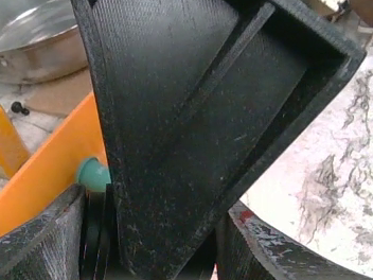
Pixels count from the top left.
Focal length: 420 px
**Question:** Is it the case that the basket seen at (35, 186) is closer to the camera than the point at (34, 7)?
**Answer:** Yes.

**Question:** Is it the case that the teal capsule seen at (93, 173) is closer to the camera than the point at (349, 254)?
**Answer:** No.

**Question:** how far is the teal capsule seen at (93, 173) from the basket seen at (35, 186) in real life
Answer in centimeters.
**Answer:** It's about 5.6 cm.

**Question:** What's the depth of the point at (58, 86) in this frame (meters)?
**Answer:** It's about 0.546 m away.

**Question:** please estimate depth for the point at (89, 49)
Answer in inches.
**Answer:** Somewhere near 3.7 in.

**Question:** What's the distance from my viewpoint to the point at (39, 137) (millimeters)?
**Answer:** That's 496 mm.

